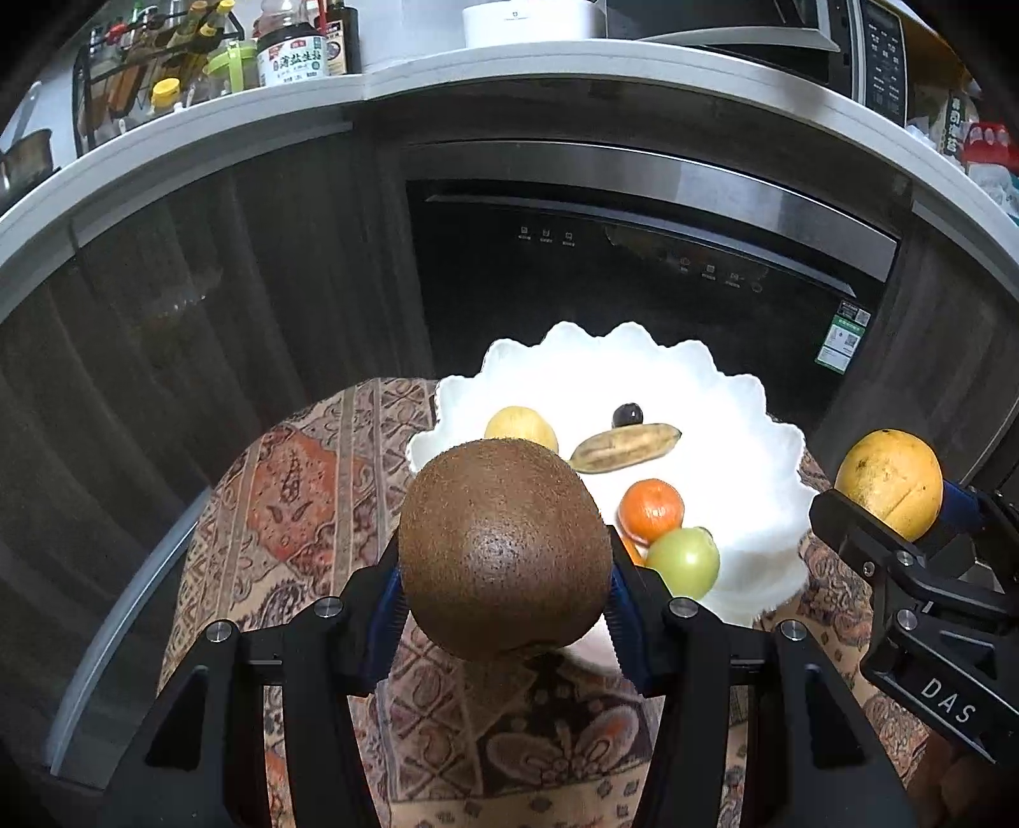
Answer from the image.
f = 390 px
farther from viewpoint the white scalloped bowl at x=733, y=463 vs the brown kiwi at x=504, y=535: the white scalloped bowl
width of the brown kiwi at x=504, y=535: 52mm
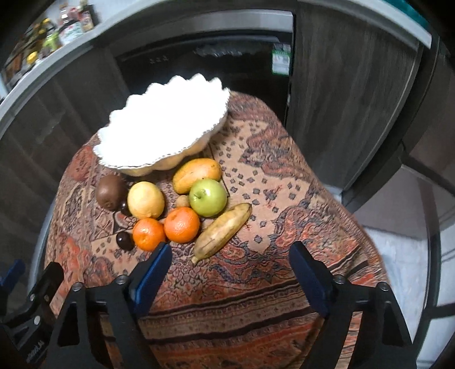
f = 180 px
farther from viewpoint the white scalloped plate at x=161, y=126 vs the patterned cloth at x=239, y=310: the white scalloped plate
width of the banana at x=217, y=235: 29mm
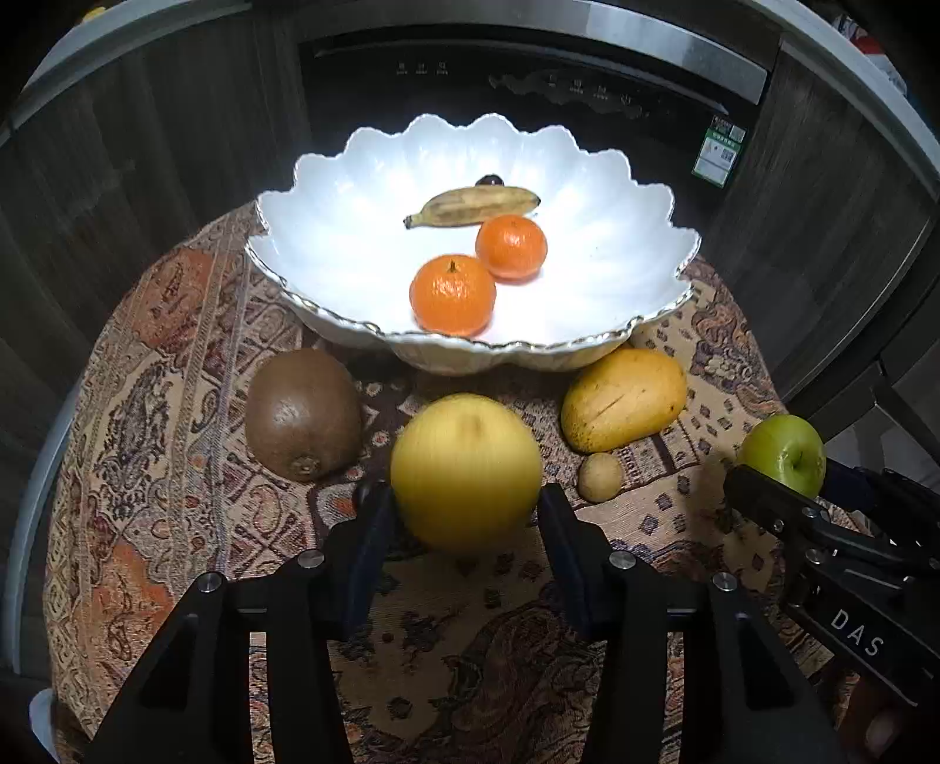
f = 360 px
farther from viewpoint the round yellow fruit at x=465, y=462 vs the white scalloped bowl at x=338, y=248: the white scalloped bowl
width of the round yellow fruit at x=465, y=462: 52mm
